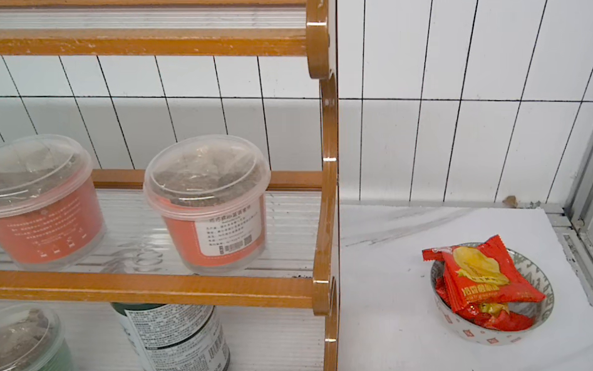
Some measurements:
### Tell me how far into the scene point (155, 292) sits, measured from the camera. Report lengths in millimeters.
Roughly 279 millimeters

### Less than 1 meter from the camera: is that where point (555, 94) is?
Yes

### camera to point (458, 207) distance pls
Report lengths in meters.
Roughly 0.61 meters

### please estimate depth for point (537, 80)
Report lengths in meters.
Roughly 0.53 meters

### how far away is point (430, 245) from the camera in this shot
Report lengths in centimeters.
Roughly 53 centimeters

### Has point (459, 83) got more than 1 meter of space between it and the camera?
No

